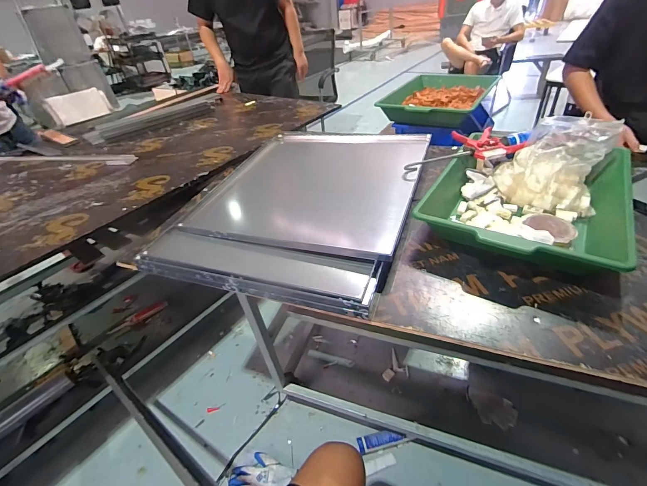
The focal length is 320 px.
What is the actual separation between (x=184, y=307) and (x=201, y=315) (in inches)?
5.39

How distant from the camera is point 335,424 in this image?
110.2cm

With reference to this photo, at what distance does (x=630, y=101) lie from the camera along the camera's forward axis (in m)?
1.056

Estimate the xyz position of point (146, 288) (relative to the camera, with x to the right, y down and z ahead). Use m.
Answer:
(-0.944, 0.245, 1.706)

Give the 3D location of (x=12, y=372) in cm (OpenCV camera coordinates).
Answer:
(-139.1, 57.9, 142.8)

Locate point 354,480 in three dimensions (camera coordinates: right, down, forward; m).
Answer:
(0.060, 0.463, 0.624)

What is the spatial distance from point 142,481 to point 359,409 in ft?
2.467

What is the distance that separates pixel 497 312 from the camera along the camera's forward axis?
22.32 inches

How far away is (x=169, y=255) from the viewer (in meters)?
0.847

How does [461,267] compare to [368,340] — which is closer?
[461,267]

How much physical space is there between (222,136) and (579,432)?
67.73 inches

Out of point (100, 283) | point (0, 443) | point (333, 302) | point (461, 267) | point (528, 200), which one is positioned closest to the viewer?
point (333, 302)

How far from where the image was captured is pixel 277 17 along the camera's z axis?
1922mm

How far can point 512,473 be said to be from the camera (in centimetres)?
89.2

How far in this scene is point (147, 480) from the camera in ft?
3.444

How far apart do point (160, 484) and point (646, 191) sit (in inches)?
63.56

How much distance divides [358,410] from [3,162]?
182.8 cm

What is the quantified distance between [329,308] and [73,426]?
121.5cm

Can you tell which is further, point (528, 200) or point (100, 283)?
point (100, 283)

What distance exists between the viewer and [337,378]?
123.9 centimetres

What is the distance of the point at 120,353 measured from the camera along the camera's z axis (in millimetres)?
1433

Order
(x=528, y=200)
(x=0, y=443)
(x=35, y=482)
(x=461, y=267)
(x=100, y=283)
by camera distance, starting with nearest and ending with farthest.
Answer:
(x=461, y=267)
(x=528, y=200)
(x=35, y=482)
(x=0, y=443)
(x=100, y=283)

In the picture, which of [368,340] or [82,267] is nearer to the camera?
[368,340]
